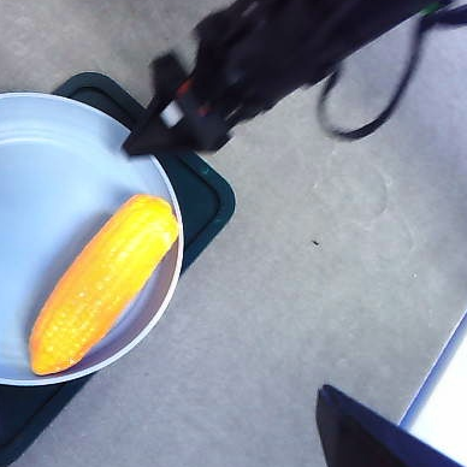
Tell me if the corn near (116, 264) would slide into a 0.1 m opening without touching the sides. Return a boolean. true
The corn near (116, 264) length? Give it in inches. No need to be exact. My estimate is 6 in.
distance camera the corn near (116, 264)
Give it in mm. About 353 mm from the camera.
